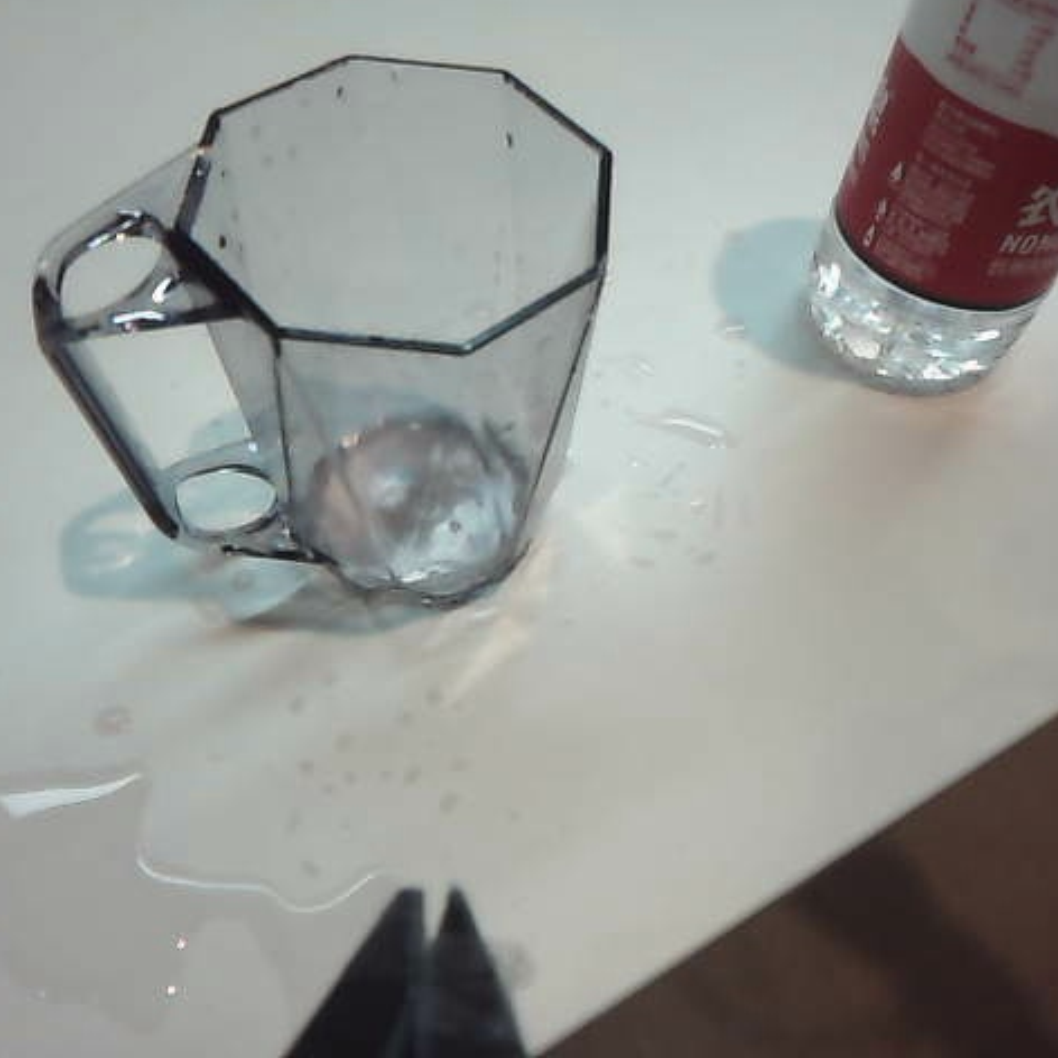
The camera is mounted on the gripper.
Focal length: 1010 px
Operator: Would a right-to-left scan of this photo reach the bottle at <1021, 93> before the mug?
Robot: yes
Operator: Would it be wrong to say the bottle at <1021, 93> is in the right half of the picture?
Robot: no
